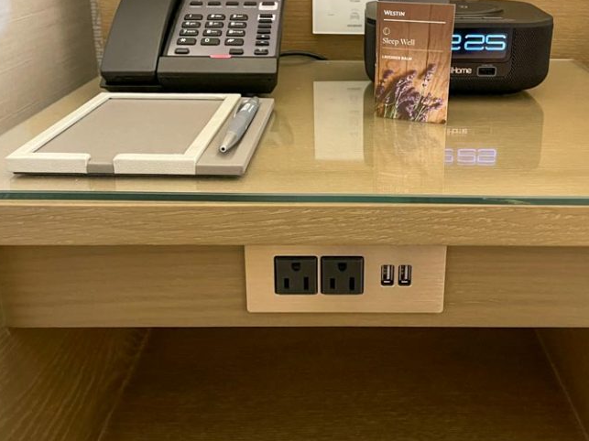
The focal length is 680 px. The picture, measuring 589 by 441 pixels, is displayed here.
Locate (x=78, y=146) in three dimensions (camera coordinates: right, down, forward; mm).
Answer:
(-168, -58, 531)

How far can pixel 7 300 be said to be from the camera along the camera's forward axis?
0.55 m

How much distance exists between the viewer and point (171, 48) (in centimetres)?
71

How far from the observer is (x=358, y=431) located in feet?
2.60

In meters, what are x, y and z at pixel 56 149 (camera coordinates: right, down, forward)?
(-0.18, -0.05, 0.52)

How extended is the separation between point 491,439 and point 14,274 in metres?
0.54

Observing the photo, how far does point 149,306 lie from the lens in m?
0.54

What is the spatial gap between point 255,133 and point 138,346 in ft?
1.63

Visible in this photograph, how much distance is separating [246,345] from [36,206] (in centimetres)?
53

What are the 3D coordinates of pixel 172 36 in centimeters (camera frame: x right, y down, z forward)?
(-13, -20, 72)

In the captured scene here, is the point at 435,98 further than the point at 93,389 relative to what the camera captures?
No

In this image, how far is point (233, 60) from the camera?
69cm

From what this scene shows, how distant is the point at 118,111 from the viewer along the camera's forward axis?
0.62 metres

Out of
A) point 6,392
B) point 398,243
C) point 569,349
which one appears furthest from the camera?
point 569,349

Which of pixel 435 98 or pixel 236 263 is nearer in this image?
pixel 236 263

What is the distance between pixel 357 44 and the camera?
906mm

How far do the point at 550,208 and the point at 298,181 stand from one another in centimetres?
18

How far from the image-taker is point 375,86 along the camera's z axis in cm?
64

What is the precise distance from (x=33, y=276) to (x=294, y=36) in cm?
52

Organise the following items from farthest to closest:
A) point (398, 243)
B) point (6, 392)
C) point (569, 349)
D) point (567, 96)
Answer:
point (569, 349)
point (567, 96)
point (6, 392)
point (398, 243)

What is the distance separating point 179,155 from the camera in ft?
1.64

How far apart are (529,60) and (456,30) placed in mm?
84

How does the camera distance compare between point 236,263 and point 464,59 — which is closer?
point 236,263
